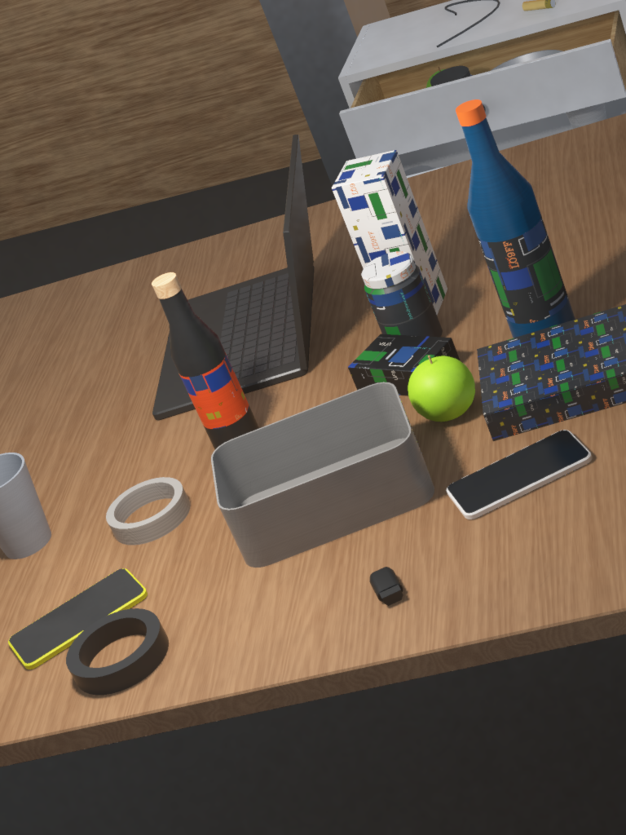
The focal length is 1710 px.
- the laptop at <258, 313> → pixel <423, 13> length: 1.46 meters
- the box at <397, 359> → pixel <420, 542> length: 0.33 meters
- the bottle at <204, 367> → pixel <70, 125> length: 3.29 meters
- pixel <245, 283> → pixel <530, 331> length: 0.57 meters
- pixel <200, 457> → pixel <410, 331> length: 0.30 meters
